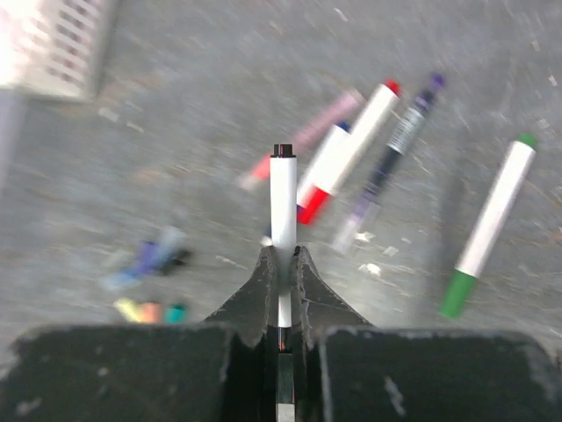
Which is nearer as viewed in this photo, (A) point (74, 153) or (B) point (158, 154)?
(B) point (158, 154)

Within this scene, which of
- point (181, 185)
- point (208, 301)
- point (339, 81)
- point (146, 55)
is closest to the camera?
point (339, 81)

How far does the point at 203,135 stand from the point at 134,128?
9.3 cm

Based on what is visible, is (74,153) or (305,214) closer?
(305,214)

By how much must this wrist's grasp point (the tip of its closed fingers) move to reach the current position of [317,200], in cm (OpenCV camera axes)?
(2.5, -2.5, 13.7)

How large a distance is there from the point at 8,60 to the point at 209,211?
25.9cm

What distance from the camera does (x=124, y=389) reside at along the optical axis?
3.1 cm

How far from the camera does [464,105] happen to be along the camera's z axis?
0.253m

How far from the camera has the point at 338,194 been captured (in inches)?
11.30

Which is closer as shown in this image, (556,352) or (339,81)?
(556,352)

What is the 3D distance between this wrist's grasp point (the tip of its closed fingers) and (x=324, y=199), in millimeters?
144

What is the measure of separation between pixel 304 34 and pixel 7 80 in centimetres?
28.8

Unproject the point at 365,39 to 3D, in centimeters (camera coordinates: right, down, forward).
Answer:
(6.6, -13.3, 29.1)

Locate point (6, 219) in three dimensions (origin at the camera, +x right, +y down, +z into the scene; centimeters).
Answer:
(-35.0, 1.1, 49.0)

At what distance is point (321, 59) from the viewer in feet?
1.007

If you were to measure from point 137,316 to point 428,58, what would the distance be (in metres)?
0.333

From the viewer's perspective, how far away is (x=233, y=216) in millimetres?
330

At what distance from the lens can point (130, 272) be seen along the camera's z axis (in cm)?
37.6

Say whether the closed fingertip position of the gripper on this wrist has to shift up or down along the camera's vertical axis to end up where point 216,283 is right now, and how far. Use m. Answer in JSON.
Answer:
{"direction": "down", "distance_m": 0.046}

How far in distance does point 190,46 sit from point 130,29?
0.095 meters

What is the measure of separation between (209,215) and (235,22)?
0.181 m

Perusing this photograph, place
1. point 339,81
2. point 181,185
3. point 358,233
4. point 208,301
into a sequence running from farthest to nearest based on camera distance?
1. point 181,185
2. point 208,301
3. point 339,81
4. point 358,233

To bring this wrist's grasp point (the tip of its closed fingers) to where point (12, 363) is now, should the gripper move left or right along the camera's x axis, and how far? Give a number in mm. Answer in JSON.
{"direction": "left", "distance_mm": 26}

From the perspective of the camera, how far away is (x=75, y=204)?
0.430 meters

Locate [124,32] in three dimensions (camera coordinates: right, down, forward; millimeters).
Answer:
(-174, -197, 424)

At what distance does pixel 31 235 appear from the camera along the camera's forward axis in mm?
463

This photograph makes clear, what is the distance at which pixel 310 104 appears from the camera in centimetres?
30.7
